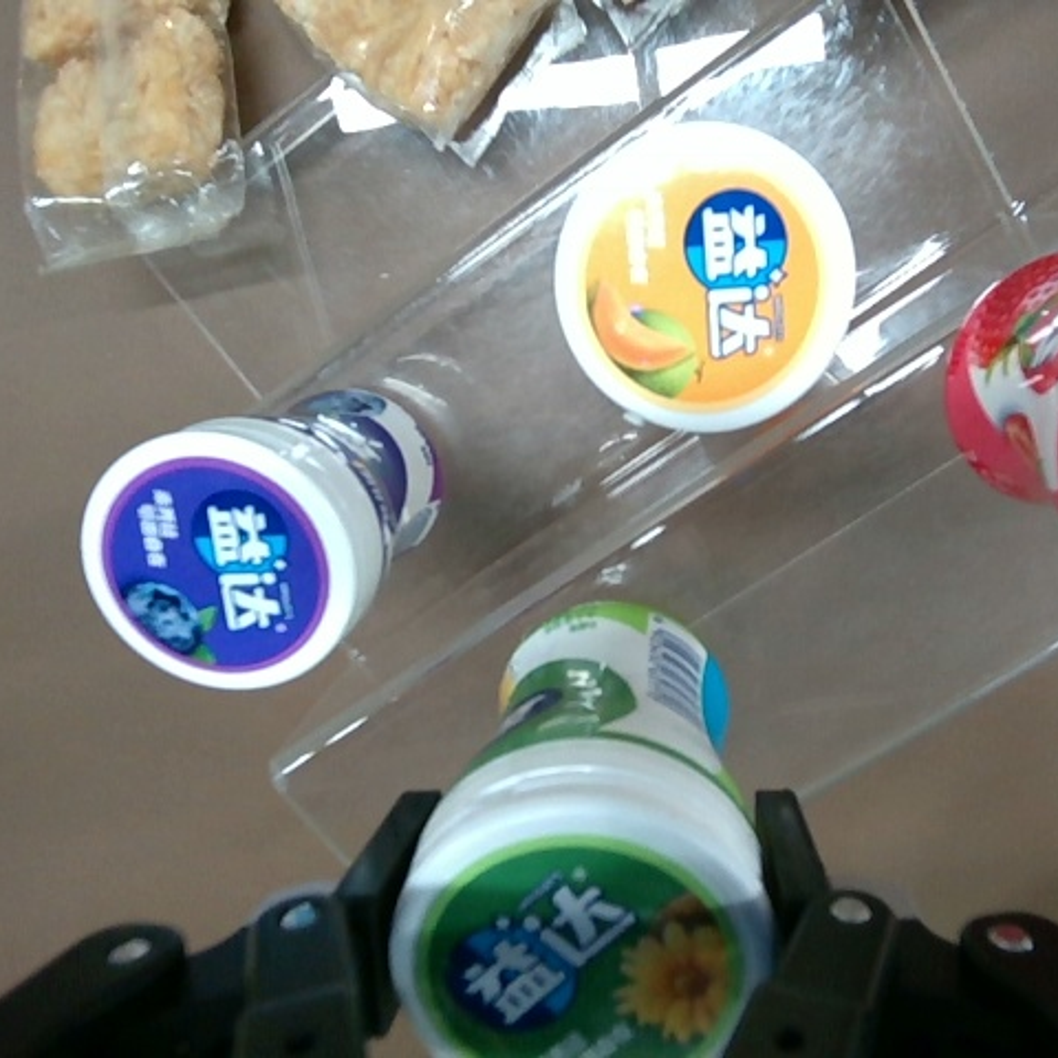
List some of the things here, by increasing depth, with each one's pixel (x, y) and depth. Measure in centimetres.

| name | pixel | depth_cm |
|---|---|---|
| wrapped snack | [435, 65] | 25.2 |
| wrapped snack | [128, 126] | 26.1 |

